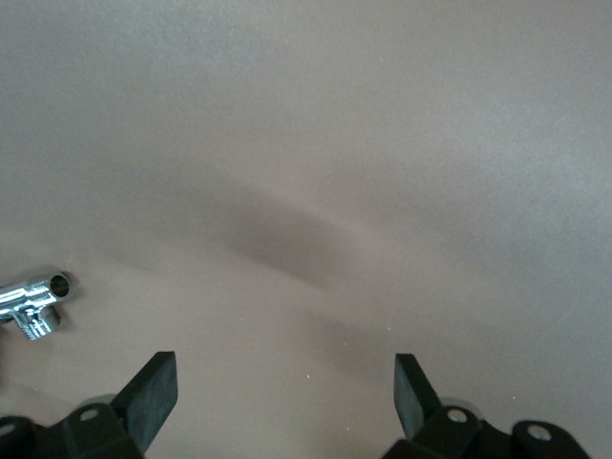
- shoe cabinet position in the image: not in frame
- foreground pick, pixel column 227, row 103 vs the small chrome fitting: pixel column 227, row 103
